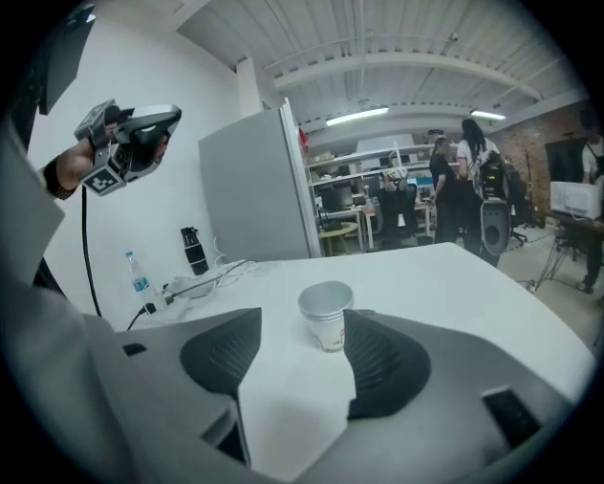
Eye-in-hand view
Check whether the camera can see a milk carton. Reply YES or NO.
NO
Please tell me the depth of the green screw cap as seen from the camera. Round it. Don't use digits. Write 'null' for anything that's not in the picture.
null
